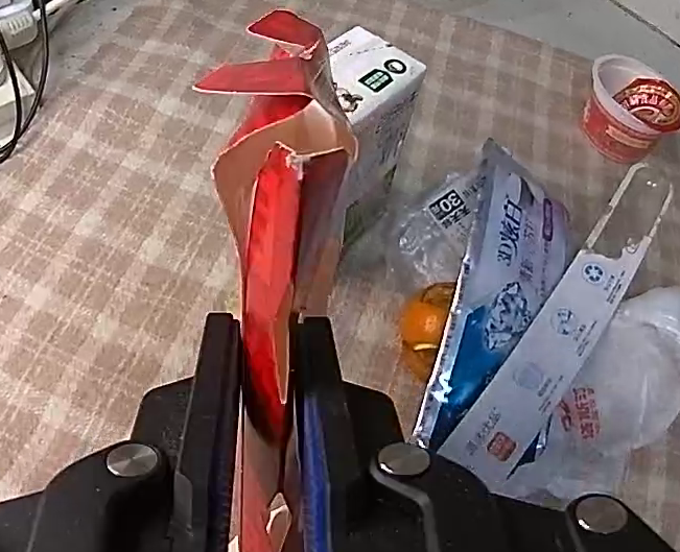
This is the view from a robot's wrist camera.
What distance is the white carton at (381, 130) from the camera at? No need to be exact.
Around 0.27 m.
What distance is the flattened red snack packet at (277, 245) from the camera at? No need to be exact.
Around 0.10 m.
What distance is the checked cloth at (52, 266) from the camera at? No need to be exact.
Around 0.30 m.
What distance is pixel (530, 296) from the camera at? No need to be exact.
Around 0.28 m.
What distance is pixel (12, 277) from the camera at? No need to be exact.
Around 0.29 m.
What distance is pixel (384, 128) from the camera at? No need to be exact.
Around 0.27 m.
